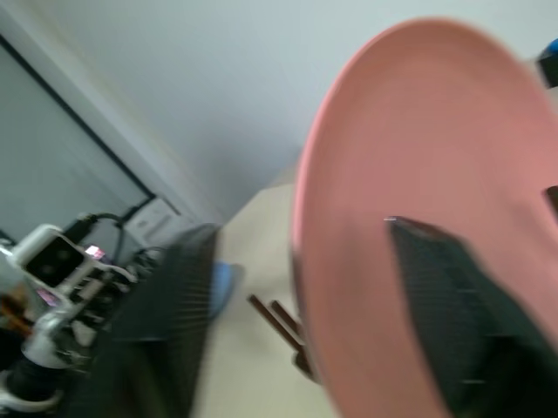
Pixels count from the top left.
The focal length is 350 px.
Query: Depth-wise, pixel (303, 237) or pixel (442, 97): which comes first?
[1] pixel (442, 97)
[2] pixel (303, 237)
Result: 2
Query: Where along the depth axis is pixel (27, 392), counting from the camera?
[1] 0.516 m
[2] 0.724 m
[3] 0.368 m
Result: 3
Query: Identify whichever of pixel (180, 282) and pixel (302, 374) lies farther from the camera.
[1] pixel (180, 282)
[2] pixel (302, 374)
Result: 2
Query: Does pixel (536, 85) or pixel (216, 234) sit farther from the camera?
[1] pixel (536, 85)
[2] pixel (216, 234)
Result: 1
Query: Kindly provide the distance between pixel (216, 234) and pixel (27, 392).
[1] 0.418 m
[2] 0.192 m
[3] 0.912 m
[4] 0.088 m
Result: 1
